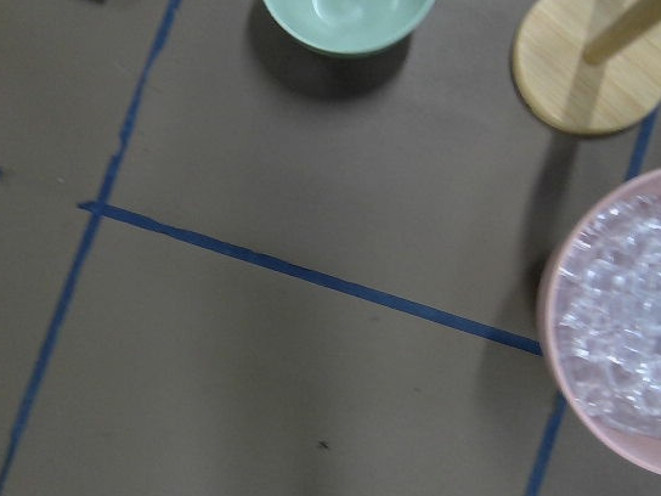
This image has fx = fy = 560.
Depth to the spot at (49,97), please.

45.7 cm

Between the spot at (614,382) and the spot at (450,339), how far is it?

11.8 cm

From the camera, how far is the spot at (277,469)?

44.7 cm

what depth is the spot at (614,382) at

39.3 cm

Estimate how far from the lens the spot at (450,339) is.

45.1 cm

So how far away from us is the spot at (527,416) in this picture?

44.9 cm

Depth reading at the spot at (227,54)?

46.1 cm

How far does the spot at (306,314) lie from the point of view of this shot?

45.2 cm

